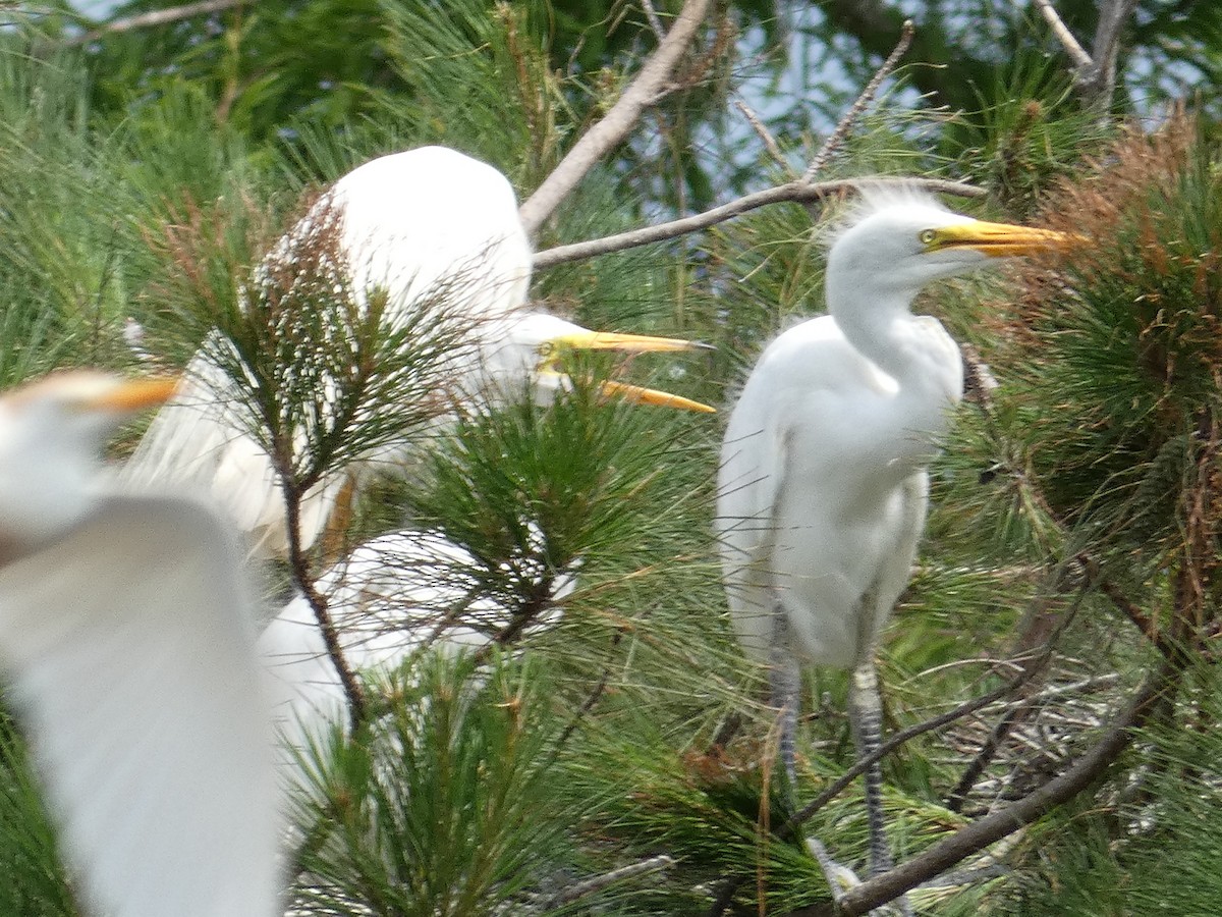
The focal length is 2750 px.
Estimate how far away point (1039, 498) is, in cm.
146.2
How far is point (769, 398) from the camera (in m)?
2.031
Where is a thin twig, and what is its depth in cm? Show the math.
Pixel: (735, 209)
Edge pixels: (534, 257), (982, 191)
Size in pixels = √((982 - 534)² + (257 - 191)²) = 453 px
Actual size ≈ 31.0 cm
Distance from the camera = focal length × actual size / size in pixels = 2750 × 31.0 / 453 = 188.2 cm
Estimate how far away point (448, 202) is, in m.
2.096
